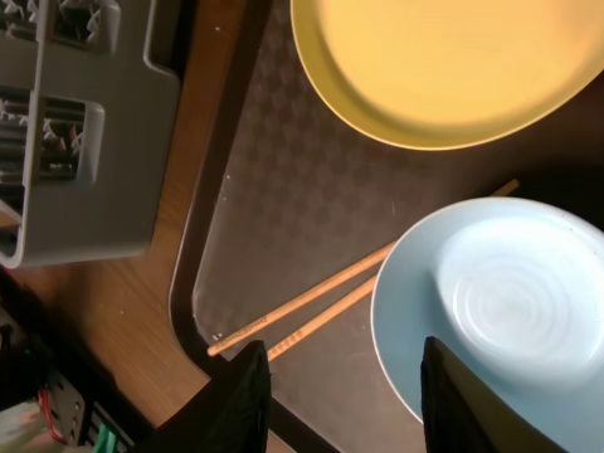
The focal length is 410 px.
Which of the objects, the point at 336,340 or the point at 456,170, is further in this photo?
the point at 336,340

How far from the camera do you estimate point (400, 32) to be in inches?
8.99

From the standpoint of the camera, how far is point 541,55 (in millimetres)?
188

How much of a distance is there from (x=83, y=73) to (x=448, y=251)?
10.43 inches

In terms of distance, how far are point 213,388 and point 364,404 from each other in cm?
22.2

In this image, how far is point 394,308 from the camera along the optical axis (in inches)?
8.26

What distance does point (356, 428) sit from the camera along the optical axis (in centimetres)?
27.2

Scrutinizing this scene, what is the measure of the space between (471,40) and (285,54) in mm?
123

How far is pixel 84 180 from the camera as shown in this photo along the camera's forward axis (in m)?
0.325

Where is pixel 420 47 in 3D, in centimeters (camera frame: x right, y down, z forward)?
(6.7, -10.1, 22.3)

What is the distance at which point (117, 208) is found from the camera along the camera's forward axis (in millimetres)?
346

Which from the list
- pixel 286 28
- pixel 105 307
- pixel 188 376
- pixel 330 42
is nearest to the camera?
pixel 330 42

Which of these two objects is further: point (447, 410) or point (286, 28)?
point (286, 28)

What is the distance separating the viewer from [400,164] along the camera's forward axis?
23.7 centimetres

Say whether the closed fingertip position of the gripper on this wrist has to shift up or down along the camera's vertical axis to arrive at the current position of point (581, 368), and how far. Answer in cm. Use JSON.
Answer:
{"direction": "down", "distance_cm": 3.4}

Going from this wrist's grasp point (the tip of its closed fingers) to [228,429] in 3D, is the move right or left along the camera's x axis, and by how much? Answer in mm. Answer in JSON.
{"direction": "left", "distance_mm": 20}

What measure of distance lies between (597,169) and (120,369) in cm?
44.1

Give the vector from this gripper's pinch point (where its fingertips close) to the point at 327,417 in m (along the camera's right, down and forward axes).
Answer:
(0.010, 0.099, 0.191)

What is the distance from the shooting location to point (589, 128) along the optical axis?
181mm

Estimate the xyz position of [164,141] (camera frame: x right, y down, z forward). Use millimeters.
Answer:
(-113, -71, 349)

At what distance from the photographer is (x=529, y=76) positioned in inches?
7.57

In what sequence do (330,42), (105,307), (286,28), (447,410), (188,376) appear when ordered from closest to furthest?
1. (447,410)
2. (330,42)
3. (286,28)
4. (188,376)
5. (105,307)

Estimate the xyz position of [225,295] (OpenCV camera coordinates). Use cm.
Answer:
(-5.9, 5.4, 33.1)

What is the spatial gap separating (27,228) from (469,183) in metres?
0.300

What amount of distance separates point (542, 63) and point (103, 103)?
286mm

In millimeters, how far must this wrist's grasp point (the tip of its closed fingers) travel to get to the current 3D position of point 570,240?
144
